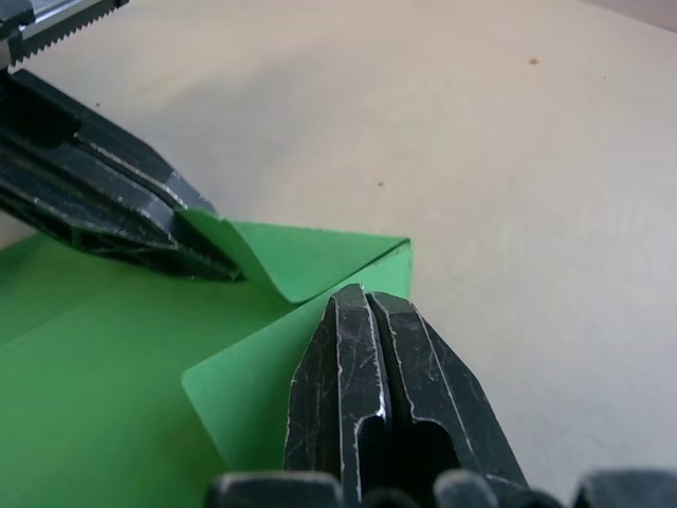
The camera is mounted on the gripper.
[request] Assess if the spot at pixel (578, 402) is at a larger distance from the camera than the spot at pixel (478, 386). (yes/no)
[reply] yes
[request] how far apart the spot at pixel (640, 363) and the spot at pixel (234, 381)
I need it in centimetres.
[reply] 9.7
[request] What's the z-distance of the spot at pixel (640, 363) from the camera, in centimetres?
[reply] 9.9
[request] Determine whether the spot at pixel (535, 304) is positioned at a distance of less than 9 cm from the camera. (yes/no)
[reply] no
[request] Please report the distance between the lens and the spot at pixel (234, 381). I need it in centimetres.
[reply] 8.9
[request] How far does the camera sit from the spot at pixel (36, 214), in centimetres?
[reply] 9.9
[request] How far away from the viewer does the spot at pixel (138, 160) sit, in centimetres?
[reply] 10.2
